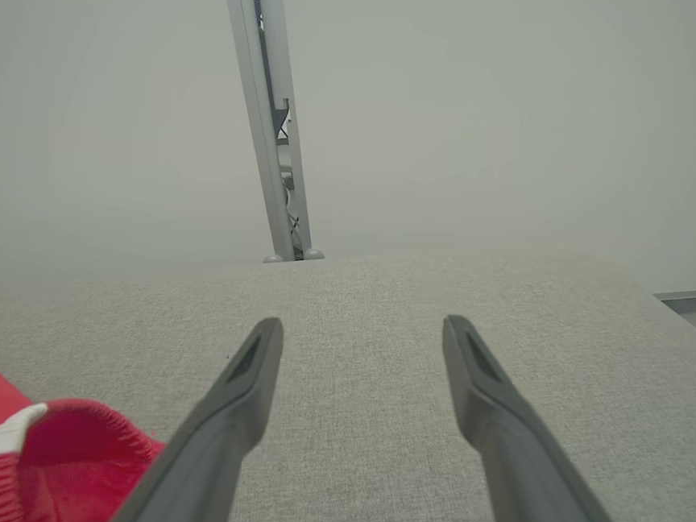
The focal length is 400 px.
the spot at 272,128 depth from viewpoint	67cm.
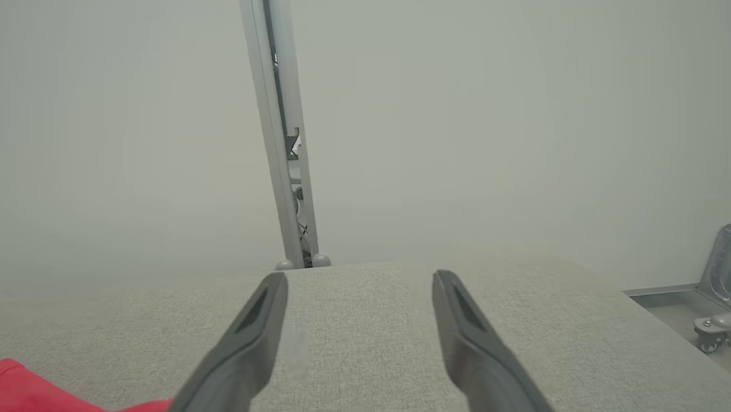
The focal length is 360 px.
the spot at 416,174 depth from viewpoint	72cm.
